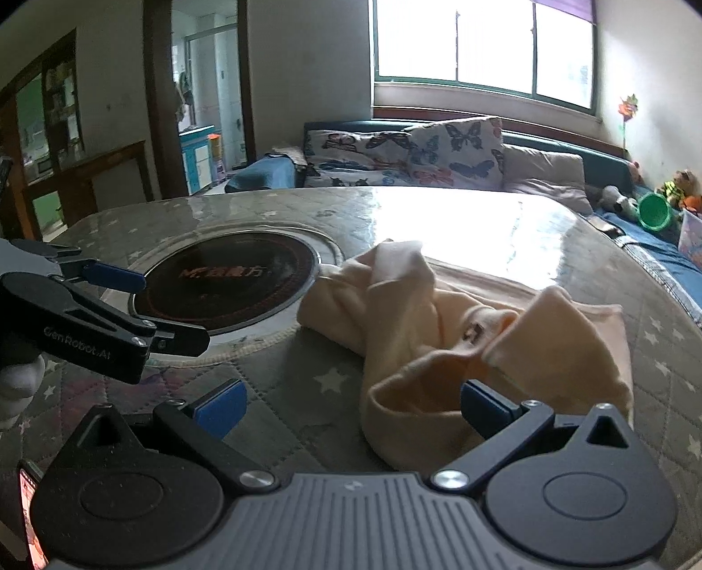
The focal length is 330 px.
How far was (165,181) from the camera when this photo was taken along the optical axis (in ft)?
7.266

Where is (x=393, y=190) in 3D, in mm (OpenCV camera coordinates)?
(81, -184, 626)

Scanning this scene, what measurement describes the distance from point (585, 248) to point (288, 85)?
2.019 m

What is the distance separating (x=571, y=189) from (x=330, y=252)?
1912mm

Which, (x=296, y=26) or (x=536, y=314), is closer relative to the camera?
(x=536, y=314)

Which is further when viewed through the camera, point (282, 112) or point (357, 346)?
point (282, 112)

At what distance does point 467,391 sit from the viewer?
0.383 feet

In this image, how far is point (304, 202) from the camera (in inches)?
22.70

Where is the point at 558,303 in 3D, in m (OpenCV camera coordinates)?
(0.120, 0.009, 0.166)

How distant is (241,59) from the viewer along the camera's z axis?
68.23 inches

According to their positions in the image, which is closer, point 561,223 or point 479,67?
point 561,223

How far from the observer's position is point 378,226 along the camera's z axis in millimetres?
468

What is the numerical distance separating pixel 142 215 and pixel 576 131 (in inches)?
123.75

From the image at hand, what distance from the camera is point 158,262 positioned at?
16.20 inches

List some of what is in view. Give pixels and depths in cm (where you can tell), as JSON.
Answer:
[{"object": "phone", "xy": [29, 520]}, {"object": "crumpled cream garment", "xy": [442, 332], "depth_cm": 22.2}, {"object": "round table", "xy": [286, 385], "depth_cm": 22.6}]

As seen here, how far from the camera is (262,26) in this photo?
63.16 inches

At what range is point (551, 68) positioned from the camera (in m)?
2.070
